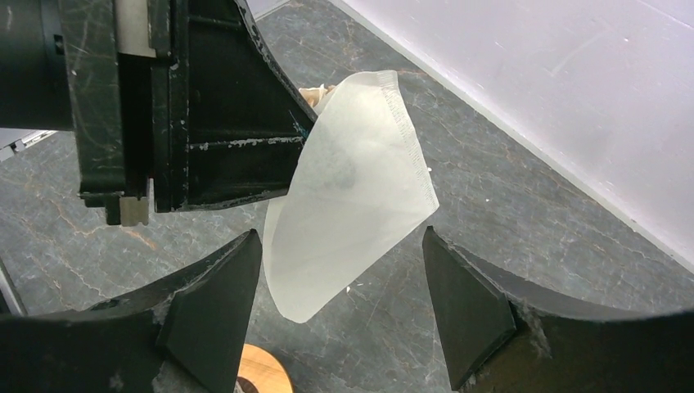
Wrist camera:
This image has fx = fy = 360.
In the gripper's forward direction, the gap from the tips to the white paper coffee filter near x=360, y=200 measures 0.9 in.
